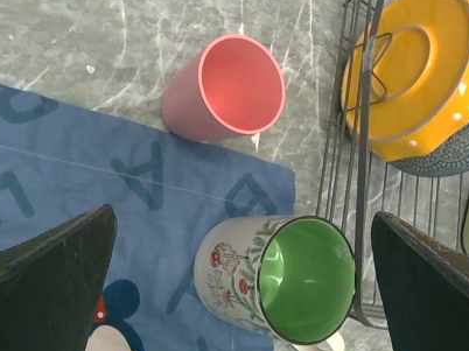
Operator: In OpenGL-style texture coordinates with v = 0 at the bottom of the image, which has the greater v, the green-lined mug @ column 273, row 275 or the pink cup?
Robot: the pink cup
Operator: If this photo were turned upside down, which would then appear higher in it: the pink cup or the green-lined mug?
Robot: the green-lined mug
